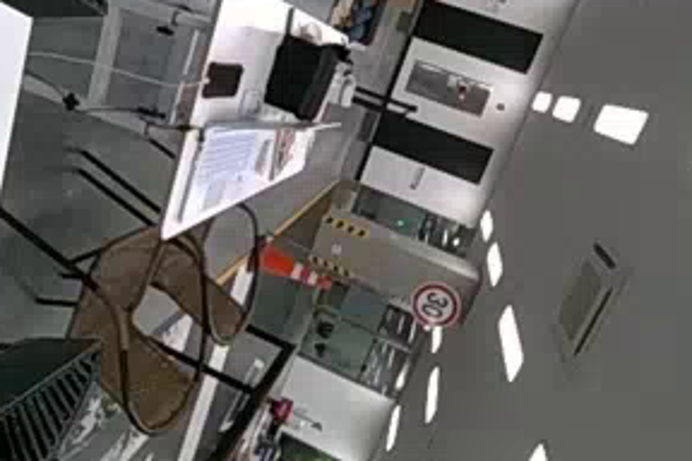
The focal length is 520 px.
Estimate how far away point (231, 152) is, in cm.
136.4
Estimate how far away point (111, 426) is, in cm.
324.2
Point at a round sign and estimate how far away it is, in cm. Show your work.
Position in the image: (436, 296)
Endpoints: (414, 304), (460, 304)
Apparent span = 460 - 414 = 46 px
Actual span ≈ 44.3 cm
Distance = focal length * actual span / apparent span = 520 * 44.3 / 46 = 500.8 cm
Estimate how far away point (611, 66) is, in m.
5.38
